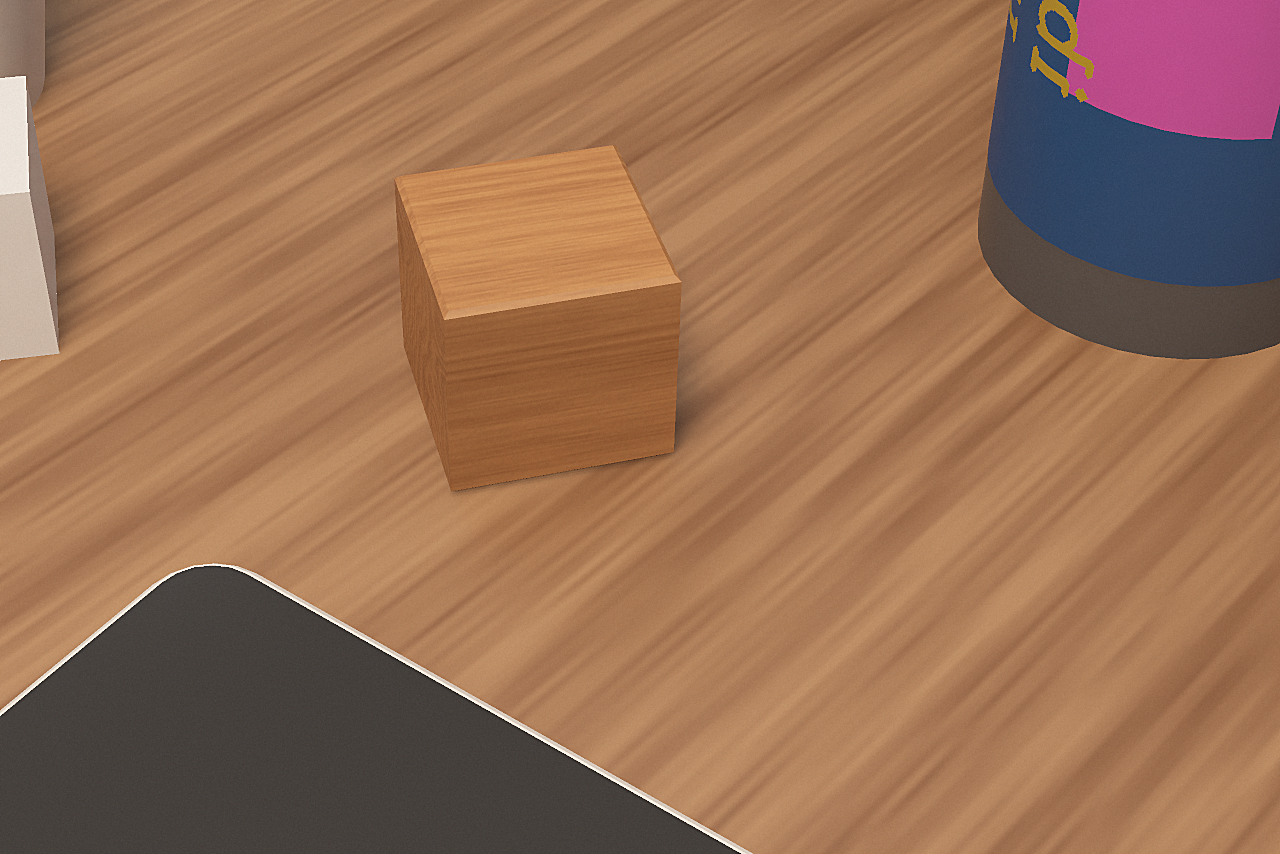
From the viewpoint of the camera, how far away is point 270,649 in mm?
313

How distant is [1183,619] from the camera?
33.3 cm

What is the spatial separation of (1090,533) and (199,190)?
0.16 meters

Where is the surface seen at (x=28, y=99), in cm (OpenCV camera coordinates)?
(-9.7, -5.2, 37.1)

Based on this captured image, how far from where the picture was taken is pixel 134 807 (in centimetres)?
29.3

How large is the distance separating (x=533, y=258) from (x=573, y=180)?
2.0 centimetres

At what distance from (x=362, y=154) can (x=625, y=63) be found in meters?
0.06

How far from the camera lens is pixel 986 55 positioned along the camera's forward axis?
0.44m

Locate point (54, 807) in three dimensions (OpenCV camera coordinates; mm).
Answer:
(-73, 48, 292)

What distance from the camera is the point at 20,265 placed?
0.36 meters

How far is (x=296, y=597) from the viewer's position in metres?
0.32

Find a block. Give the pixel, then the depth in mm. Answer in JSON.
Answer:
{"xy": [538, 315], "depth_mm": 330}

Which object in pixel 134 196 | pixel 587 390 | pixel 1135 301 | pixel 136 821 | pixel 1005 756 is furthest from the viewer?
pixel 134 196

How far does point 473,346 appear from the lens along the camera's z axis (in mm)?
330

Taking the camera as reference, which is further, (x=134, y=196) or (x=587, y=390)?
(x=134, y=196)

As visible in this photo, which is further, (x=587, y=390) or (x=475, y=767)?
(x=587, y=390)

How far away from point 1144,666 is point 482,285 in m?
0.11

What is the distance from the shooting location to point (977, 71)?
437 millimetres
